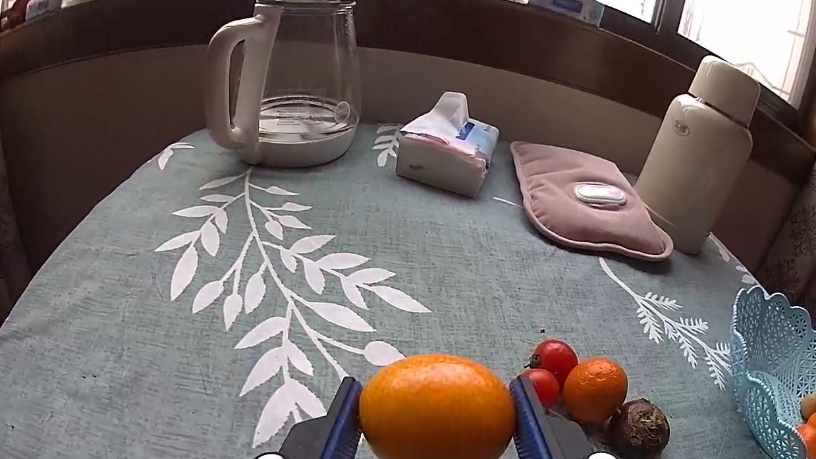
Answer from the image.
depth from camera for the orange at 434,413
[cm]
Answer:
10.0 cm
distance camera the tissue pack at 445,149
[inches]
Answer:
15.7 in
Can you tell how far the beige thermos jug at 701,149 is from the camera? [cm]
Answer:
38.2 cm
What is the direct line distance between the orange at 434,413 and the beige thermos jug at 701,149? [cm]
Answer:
46.1 cm
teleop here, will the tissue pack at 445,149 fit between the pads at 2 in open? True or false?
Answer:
false
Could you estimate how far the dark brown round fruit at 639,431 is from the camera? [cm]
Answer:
20.4 cm
